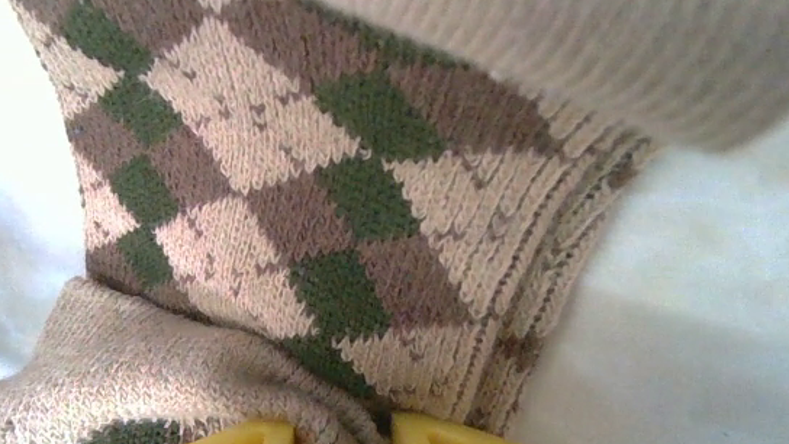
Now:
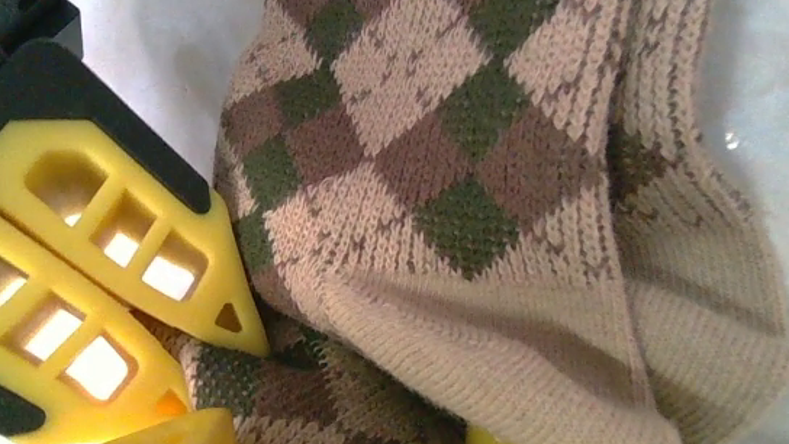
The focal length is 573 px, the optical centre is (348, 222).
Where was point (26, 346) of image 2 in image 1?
out of view
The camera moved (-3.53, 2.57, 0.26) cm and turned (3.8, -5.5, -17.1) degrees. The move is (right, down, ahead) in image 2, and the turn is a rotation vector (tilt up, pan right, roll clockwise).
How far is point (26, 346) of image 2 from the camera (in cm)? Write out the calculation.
In image 1: out of view, so can't triangulate
Estimated depth ≈ 8.9 cm
